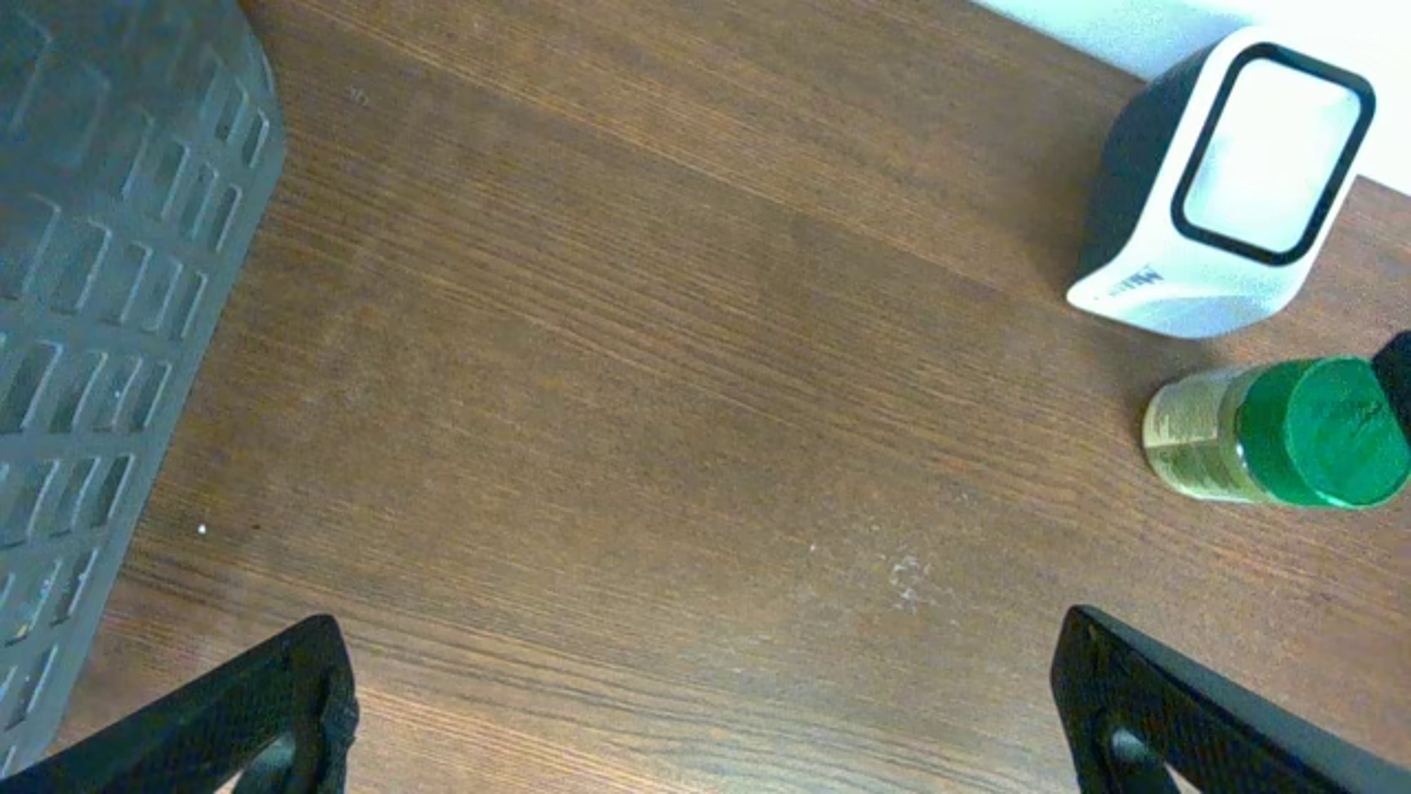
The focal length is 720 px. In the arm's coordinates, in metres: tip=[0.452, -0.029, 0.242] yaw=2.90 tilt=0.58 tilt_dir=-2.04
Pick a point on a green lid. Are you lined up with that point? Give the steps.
Green lid: pixel (1326, 448)
Going straight down, the gripper lands at: (628, 524)
Gap right in the image ~ 0.288 m
Gap up in the image ~ 0.036 m
Image right, in the arm's axes = (cos(yaw), sin(yaw)) = (cos(2.90), sin(2.90)) = (-0.971, 0.239)
Image up, in the arm's axes = (-sin(yaw), cos(yaw)) = (-0.239, -0.971)
Move = gap right * image right + gap up * image up = 0.288 * (-0.971, 0.239) + 0.036 * (-0.239, -0.971) = (-0.288, 0.034) m
New position = tip + move = (0.452, -0.029) + (-0.288, 0.034) = (0.164, 0.005) m
Distance to move = sqrt((-0.288)**2 + 0.034**2) = 0.290 m
Lined up (within 0.02 m)? 0.290 >= 0.02, so no
